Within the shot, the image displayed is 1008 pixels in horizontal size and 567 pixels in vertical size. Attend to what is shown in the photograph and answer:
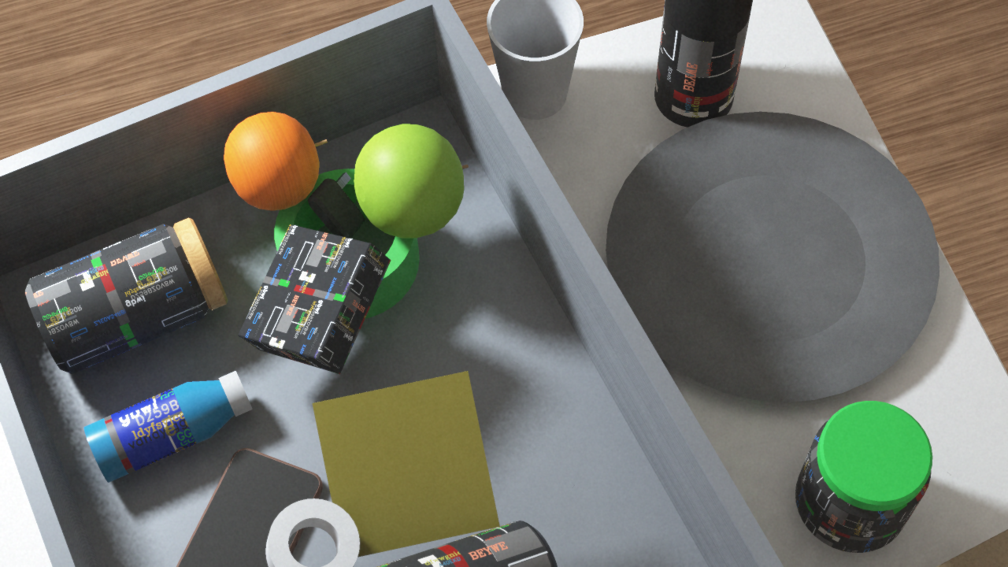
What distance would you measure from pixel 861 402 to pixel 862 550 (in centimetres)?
11.2

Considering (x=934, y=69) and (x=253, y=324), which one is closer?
(x=253, y=324)

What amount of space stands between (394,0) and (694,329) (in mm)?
1133

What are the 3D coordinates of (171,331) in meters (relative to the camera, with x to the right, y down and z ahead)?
(-0.242, 0.035, 1.133)

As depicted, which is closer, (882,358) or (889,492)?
(889,492)

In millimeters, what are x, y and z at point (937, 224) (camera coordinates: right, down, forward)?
(548, -75, 1970)

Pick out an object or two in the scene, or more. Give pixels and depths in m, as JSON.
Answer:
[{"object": "box", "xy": [315, 298], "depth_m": 1.067}]

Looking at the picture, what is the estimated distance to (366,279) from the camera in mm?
1070

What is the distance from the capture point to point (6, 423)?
3.274 feet

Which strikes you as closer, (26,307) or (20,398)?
(20,398)

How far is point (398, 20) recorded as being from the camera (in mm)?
1145

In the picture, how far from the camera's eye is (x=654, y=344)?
1.132m

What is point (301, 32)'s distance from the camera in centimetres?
212.9

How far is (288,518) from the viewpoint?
97.3cm

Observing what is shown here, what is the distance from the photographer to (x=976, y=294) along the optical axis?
6.307ft

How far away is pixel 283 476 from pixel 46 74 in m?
1.188

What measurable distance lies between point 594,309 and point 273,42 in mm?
1172

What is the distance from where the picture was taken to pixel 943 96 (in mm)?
2060
